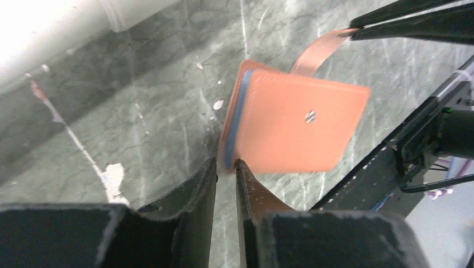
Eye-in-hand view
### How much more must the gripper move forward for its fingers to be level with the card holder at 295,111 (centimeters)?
2.8

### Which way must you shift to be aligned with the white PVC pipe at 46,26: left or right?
left

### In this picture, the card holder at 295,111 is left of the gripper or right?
right

